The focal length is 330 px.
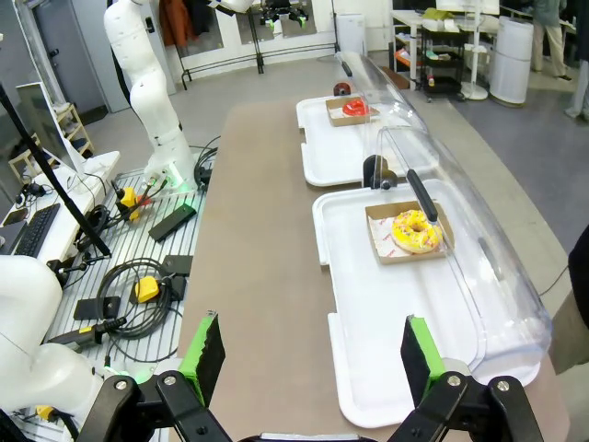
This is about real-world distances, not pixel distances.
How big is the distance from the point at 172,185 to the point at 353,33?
11.889 feet

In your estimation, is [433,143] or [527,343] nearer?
[527,343]

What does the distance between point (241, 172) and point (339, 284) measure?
426 mm

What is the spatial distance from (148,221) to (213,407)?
711mm

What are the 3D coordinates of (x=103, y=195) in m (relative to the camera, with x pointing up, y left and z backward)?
(0.124, 0.704, -1.085)

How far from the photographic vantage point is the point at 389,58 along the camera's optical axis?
3.441 metres

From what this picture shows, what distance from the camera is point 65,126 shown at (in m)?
2.930

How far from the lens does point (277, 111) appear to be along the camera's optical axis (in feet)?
3.467

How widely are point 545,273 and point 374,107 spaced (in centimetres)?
151.4

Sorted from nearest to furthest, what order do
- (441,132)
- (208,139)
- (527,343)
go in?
(527,343), (441,132), (208,139)

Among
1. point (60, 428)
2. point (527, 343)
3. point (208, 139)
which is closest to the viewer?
point (527, 343)

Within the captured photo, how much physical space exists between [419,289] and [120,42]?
3.125 ft

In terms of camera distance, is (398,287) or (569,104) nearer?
(398,287)

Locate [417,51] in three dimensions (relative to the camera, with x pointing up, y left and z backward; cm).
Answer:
(174.1, -119.5, -278.8)

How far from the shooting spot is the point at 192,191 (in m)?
1.046

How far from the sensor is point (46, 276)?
15.03 inches

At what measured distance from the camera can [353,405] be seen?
39.2 centimetres

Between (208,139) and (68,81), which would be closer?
(208,139)

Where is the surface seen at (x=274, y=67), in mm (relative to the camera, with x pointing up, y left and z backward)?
(2045, 257, -3884)

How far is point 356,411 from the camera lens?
0.385 meters

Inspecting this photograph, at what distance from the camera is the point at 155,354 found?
66.4cm

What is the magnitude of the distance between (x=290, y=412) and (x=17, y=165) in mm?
3108

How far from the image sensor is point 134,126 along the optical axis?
340.5 cm
